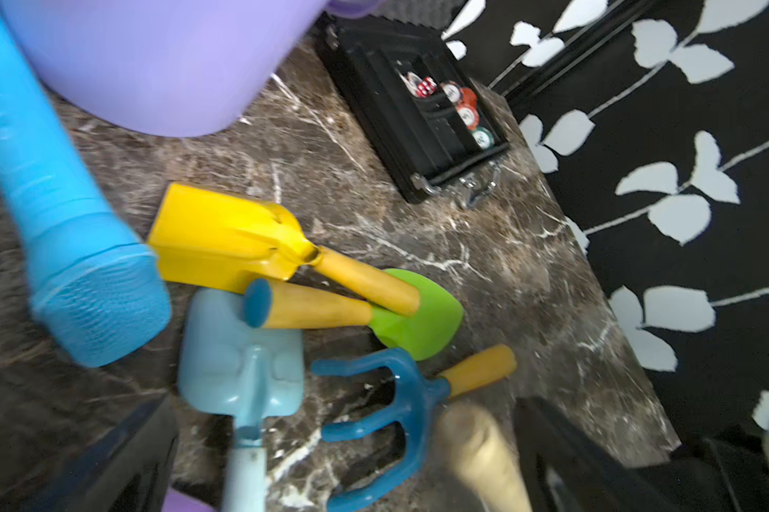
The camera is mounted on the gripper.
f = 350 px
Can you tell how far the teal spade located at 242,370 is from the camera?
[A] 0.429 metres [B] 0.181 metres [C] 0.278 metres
B
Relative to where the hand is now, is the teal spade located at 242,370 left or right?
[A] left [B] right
A
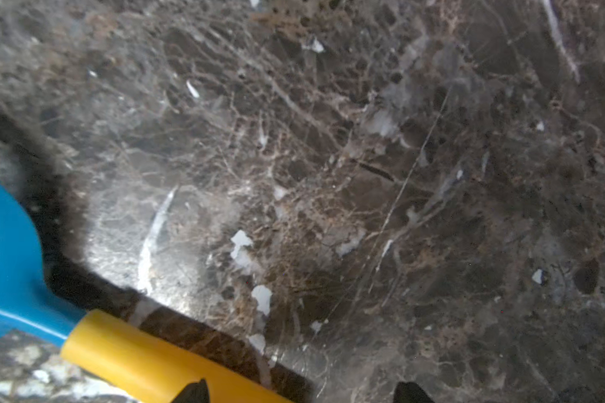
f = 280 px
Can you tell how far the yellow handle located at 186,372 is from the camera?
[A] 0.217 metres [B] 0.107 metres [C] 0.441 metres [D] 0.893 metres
B
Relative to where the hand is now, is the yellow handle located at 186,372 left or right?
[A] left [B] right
A
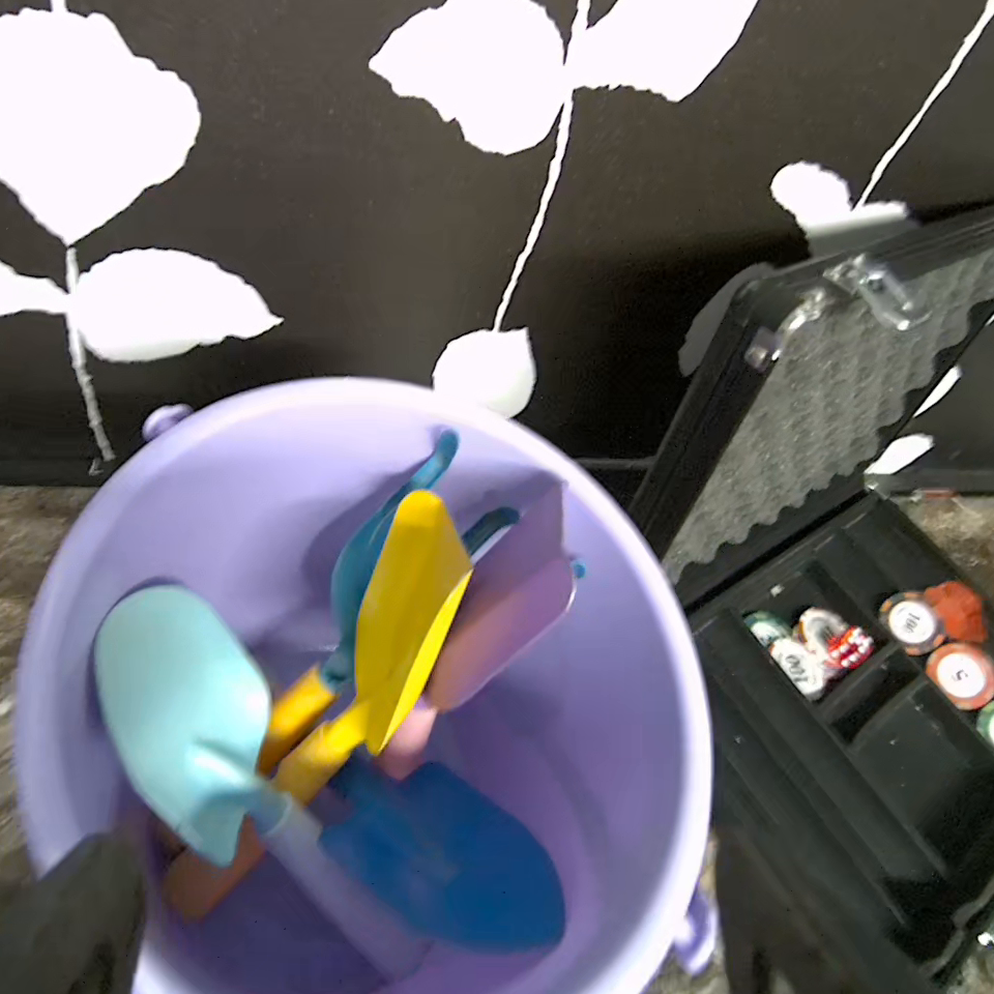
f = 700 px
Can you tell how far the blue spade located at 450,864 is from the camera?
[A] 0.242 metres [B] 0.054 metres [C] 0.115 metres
A
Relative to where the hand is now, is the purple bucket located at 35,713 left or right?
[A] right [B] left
B
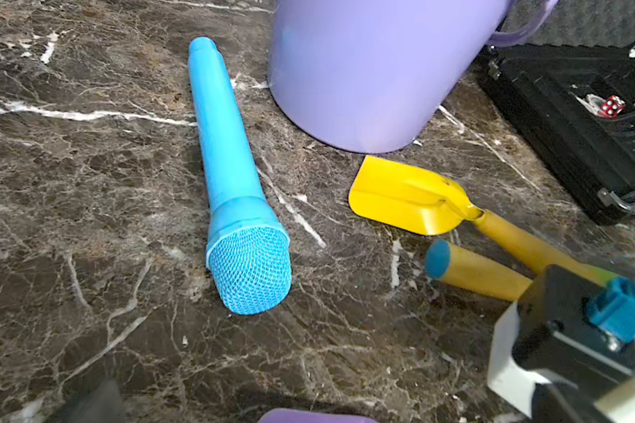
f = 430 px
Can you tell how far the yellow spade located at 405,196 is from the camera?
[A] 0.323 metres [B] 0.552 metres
A
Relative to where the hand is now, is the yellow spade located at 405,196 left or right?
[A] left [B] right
B
